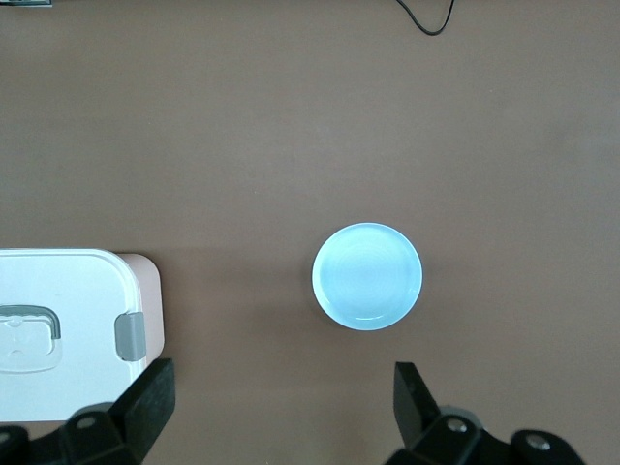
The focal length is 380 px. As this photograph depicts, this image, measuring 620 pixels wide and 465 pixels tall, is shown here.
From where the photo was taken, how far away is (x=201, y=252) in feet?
2.140

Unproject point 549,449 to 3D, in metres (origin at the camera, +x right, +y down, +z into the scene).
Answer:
(0.059, 0.054, 0.092)

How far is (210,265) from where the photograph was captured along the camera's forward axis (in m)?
0.654

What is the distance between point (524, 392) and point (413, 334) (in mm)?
230

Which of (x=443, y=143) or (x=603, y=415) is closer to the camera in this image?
(x=443, y=143)

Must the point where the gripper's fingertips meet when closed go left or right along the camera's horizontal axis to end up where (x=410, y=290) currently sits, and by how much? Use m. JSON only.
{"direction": "right", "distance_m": 0.177}

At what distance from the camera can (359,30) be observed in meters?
0.611

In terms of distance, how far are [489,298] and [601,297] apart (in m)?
0.194

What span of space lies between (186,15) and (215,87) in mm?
125

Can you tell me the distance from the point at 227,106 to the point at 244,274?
0.288 meters

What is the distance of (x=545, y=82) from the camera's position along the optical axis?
24.16 inches

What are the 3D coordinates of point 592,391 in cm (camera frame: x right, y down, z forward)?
(50.0, 28.2, 66.3)

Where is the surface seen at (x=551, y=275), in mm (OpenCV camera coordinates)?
(415, 72, 645)

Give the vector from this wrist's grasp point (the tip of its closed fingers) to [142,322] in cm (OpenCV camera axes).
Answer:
(-22.2, 6.1, 34.9)

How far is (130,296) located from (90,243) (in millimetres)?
219

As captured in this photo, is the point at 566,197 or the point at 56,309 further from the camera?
the point at 566,197

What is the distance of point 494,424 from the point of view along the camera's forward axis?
0.672 m

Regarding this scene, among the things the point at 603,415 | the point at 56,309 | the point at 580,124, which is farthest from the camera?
the point at 603,415

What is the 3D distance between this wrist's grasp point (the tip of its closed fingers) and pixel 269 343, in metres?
0.524

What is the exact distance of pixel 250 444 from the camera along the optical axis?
68.5 centimetres

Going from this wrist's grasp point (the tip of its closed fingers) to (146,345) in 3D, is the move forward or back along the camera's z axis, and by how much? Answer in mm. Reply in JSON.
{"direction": "forward", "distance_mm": 354}

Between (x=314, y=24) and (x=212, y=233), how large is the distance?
388 millimetres

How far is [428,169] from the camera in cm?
63.1

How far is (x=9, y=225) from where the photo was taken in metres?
0.653

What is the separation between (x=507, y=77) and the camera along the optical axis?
24.18 inches

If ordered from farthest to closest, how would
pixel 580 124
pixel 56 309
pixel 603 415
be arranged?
pixel 603 415 → pixel 580 124 → pixel 56 309

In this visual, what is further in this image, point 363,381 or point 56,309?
point 363,381
